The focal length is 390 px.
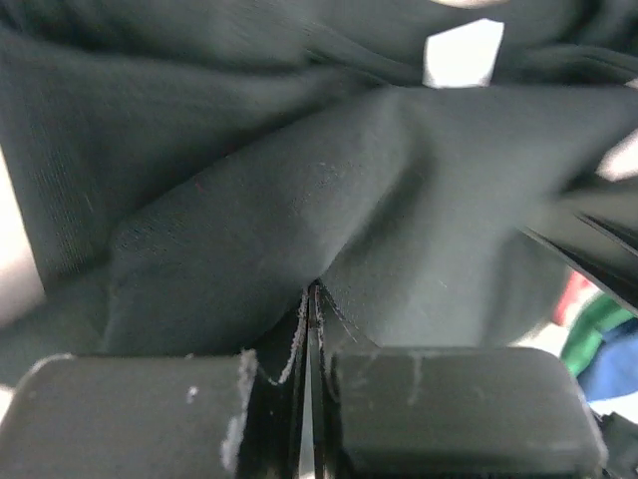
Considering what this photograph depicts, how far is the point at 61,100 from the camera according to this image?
0.093 metres

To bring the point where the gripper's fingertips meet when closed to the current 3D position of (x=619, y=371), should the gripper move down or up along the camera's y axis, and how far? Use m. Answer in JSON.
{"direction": "down", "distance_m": 0.109}

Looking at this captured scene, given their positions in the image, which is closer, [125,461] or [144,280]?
[125,461]

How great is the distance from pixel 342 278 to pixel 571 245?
0.131 metres

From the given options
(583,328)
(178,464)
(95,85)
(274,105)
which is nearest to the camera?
(178,464)

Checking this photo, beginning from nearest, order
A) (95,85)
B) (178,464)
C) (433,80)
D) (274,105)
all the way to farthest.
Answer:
(178,464) < (95,85) < (274,105) < (433,80)

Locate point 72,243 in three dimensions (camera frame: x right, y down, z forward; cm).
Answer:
(-7.1, 0.1, 11.1)

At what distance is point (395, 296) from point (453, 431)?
0.456 ft

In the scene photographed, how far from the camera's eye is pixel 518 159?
165 mm

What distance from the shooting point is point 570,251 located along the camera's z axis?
203mm

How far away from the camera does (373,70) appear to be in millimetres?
135

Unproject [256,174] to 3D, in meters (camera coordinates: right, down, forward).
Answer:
(-0.019, -0.020, 0.119)

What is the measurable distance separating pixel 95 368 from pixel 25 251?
0.329 ft

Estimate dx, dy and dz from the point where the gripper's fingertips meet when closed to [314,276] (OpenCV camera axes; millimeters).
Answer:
(1, -6, -16)

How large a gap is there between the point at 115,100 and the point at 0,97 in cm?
2.3

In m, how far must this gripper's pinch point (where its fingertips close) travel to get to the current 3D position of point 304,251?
0.029

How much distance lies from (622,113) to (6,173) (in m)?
0.238

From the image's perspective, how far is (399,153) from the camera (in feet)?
0.464

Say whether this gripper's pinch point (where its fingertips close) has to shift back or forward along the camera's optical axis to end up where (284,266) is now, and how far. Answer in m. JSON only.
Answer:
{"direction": "back", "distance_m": 0.026}

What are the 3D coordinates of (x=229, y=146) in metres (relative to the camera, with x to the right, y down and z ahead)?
(-0.028, -0.029, 0.119)

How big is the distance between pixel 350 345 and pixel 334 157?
0.206 ft

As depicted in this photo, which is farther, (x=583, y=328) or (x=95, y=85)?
(x=583, y=328)

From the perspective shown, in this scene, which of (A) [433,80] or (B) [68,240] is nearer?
(B) [68,240]

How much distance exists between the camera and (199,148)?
0.116m

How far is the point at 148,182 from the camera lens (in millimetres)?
114

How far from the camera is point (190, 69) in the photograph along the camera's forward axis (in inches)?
4.07

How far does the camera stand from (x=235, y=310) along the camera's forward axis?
118 millimetres
